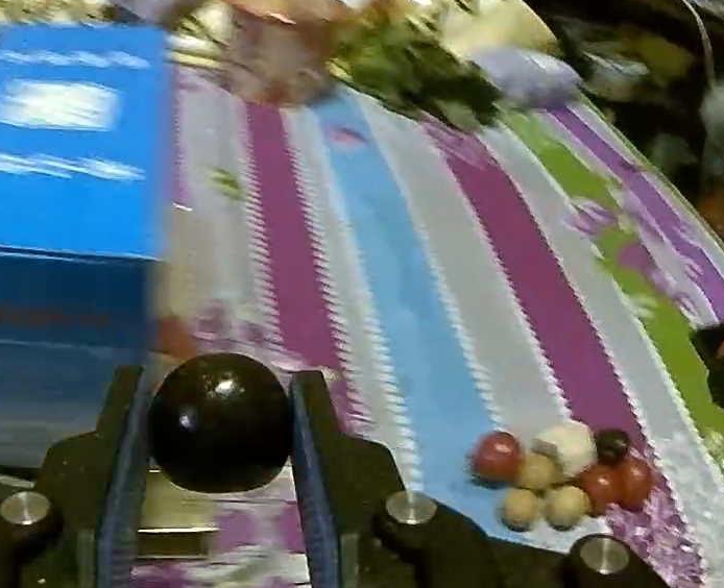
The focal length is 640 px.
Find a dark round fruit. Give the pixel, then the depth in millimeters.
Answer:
(220,436), 107 millimeters

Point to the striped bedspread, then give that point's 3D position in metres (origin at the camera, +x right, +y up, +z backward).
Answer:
[439,241], at (0.063, 0.041, -0.517)

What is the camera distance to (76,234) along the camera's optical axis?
0.503 feet

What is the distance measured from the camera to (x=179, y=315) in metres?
0.369

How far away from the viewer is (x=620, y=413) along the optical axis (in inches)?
16.60

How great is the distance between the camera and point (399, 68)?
0.673 metres

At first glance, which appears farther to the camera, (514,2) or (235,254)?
(514,2)

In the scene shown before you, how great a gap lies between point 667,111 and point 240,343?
1.421 meters

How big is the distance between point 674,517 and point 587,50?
117.0 centimetres

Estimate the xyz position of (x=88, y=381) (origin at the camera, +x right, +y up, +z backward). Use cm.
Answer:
(-7.9, -2.7, -17.6)

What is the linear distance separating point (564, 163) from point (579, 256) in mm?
162

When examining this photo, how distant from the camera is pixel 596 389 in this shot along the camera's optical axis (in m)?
0.433

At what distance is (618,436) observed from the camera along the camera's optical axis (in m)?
0.388

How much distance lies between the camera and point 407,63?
0.669m

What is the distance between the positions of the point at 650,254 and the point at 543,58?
1.156 ft

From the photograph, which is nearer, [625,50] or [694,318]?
[694,318]

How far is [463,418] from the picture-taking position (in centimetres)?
39.0

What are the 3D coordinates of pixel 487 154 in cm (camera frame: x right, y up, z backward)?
(13.2, 13.9, -64.1)

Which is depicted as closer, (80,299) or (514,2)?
(80,299)
